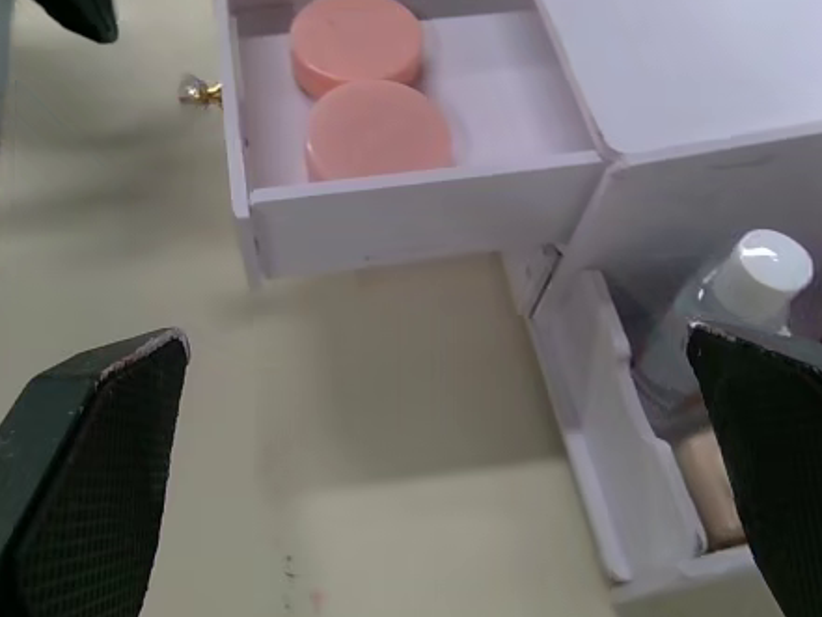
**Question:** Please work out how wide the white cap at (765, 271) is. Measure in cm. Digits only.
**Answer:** 2.2

